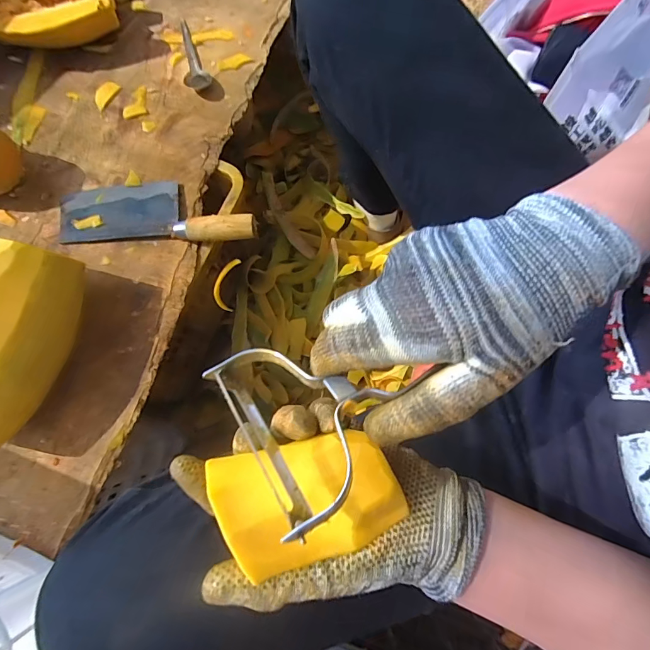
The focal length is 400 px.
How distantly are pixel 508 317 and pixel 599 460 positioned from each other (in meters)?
0.200

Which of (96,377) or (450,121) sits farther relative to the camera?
(96,377)

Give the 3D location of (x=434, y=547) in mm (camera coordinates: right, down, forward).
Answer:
(56, 113, 205)

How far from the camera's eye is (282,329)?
687 mm

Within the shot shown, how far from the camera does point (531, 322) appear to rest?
0.171 meters

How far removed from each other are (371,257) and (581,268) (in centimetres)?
59.9

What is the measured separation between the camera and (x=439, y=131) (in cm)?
34.1

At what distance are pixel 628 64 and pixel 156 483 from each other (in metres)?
0.768

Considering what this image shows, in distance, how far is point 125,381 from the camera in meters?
0.476

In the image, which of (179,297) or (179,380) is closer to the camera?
(179,297)

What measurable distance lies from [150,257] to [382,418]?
434 mm

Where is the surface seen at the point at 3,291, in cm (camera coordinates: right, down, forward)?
(-31.6, -3.3, 39.5)

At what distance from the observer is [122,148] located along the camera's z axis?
21.85 inches

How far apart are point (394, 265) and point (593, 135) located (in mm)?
593

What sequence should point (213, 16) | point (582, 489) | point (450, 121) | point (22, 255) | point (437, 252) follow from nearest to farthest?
point (437, 252) < point (582, 489) < point (450, 121) < point (22, 255) < point (213, 16)

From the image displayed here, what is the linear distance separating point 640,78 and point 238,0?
618 millimetres

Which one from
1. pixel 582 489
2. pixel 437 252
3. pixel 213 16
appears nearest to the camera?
pixel 437 252

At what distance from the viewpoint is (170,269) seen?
51.3 cm

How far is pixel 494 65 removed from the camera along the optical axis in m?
0.349

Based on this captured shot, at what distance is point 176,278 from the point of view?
1.682 feet

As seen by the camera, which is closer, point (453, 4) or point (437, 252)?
point (437, 252)

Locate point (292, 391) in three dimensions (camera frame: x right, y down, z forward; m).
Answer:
(-0.059, 0.121, 0.733)

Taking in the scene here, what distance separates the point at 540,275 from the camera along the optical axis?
172mm
